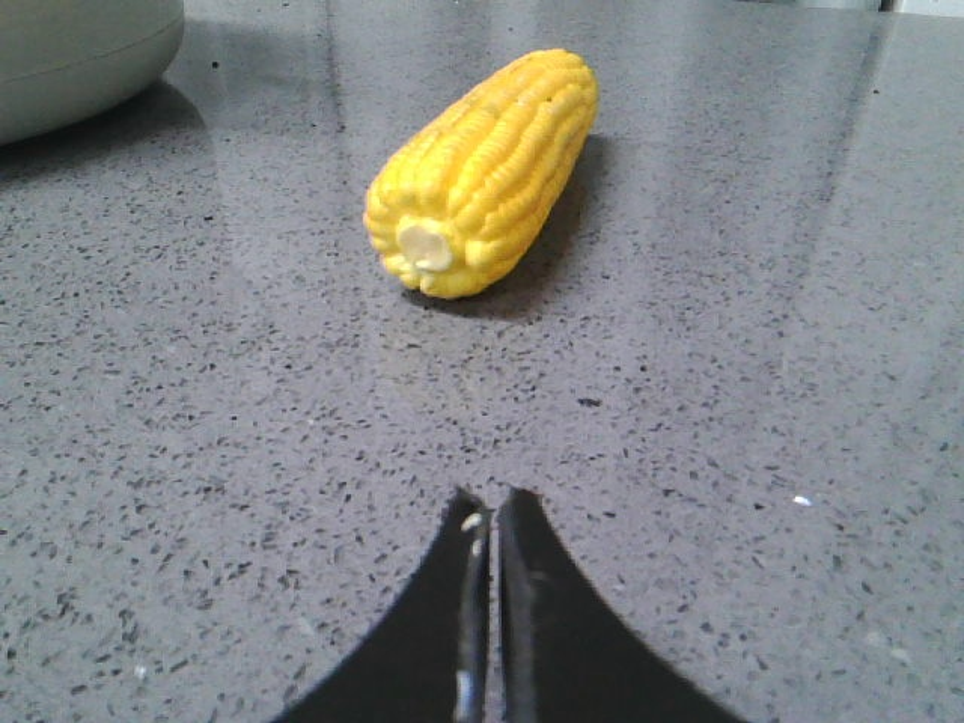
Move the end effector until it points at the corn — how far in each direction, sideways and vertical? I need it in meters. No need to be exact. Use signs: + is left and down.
+0.00, -0.04
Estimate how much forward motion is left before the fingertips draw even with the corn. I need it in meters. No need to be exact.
0.12
